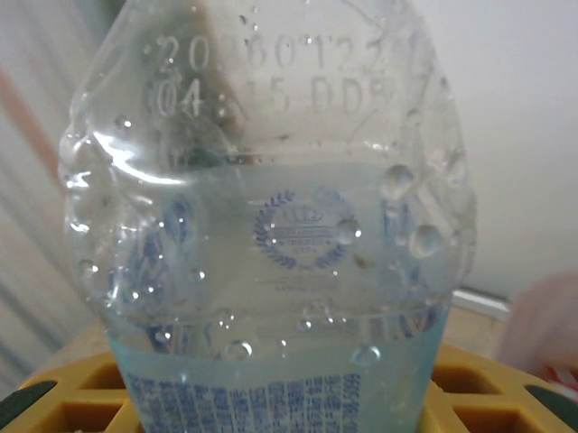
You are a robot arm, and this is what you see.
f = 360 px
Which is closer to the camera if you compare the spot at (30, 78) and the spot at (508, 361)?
spot at (508, 361)
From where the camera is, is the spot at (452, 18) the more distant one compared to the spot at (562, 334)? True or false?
True.
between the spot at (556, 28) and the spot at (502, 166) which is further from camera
spot at (502, 166)
